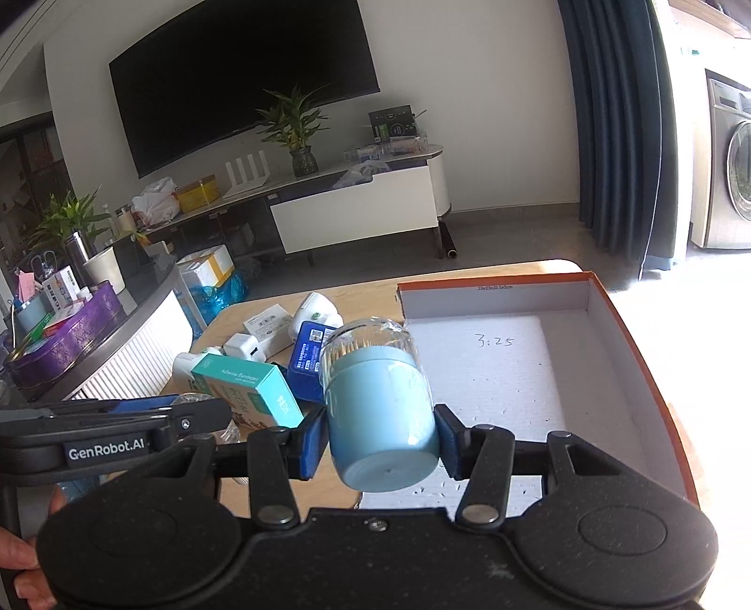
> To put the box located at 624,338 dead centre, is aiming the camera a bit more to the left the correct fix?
No
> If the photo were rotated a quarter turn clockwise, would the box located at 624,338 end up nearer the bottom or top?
Bottom
